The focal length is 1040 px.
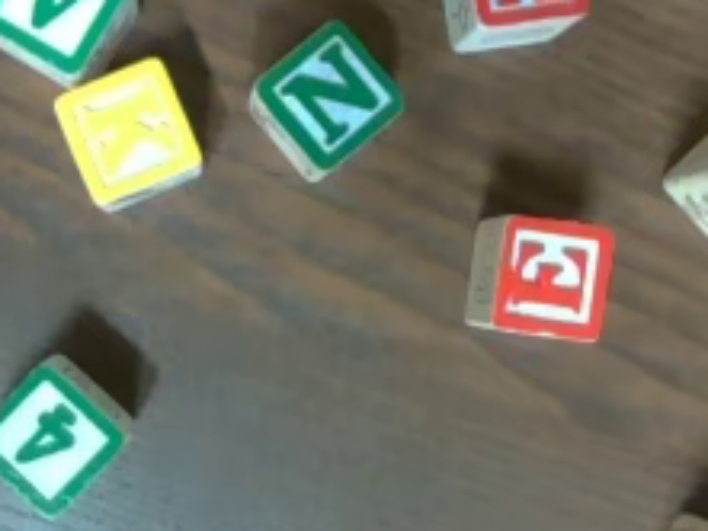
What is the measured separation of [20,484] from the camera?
25.7cm

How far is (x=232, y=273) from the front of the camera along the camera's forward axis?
11.65 inches

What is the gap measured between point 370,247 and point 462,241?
0.089ft

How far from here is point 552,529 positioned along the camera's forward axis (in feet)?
1.011

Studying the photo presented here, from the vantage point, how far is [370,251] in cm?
30.2

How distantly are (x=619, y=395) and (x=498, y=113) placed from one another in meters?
0.089

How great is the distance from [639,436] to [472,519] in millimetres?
54

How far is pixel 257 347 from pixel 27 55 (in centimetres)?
10.2

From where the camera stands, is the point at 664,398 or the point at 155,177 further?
the point at 664,398

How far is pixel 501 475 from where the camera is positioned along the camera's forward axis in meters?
0.306

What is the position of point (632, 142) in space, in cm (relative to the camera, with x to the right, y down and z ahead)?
(8.0, -3.6, 31.3)

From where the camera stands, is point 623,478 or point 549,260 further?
point 623,478

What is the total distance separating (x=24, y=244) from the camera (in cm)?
28.7

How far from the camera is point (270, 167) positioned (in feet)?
0.977

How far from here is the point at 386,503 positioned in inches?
11.86

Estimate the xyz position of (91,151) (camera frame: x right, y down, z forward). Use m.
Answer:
(-0.067, -0.029, 0.261)

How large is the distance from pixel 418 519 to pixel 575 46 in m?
0.144

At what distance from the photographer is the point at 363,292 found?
0.301 m

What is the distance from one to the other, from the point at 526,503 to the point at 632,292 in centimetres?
6.9

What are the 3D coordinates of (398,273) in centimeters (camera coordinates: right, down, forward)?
(1.2, 0.2, 30.3)
